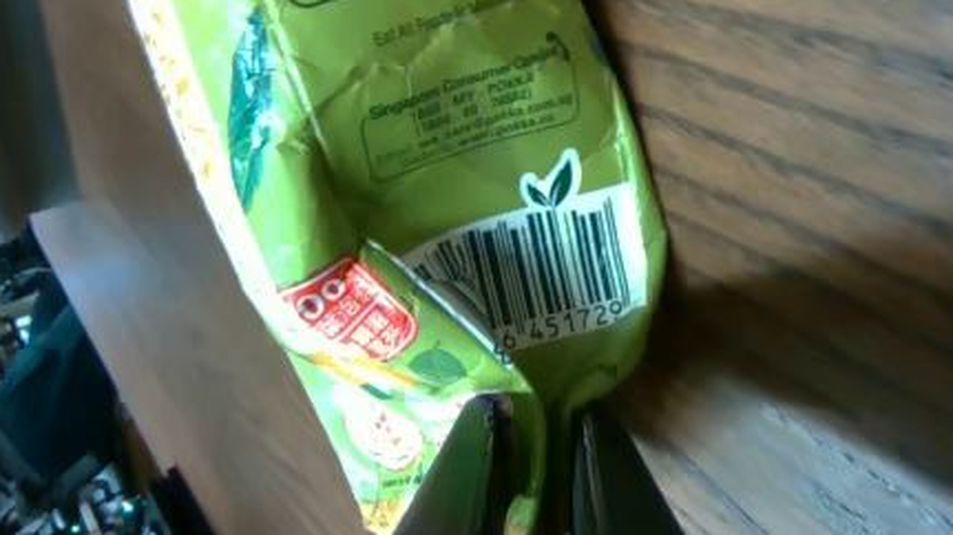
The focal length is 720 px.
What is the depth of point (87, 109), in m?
0.334
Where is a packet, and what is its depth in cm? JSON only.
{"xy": [392, 89], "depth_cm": 7.9}
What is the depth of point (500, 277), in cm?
8.7
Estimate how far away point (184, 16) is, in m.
0.077
